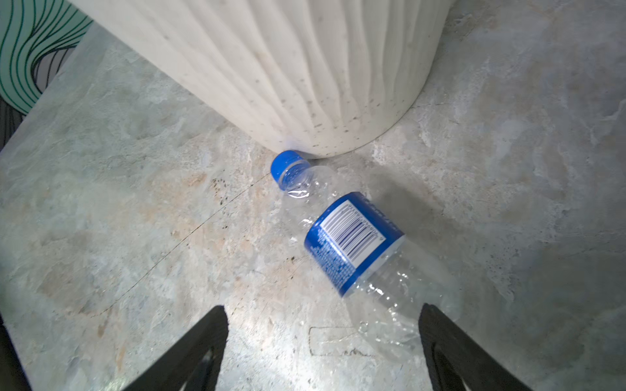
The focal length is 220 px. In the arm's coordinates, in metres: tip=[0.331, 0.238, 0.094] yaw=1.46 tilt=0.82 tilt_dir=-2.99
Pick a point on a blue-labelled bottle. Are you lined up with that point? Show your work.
Blue-labelled bottle: pixel (385, 276)
Where the gripper would land if it went straight down: (338, 303)
Gap right in the picture ≈ 0.030 m
Gap up in the picture ≈ 0.014 m
Picture right, in the arm's axes = (cos(yaw), sin(yaw)) = (cos(1.46), sin(1.46)) = (0.111, 0.994)
Picture up, in the arm's axes = (-sin(yaw), cos(yaw)) = (-0.994, 0.111)
Move = gap right × picture right + gap up × picture up = 0.030 × (0.111, 0.994) + 0.014 × (-0.994, 0.111) = (-0.011, 0.031) m
Target = tip + move = (0.331, 0.238) + (-0.011, 0.031) = (0.320, 0.269) m
Distance to move = √((-0.011)² + 0.031²) = 0.033 m
Lined up (within 0.02 m)? 0.033 ≥ 0.02, so no
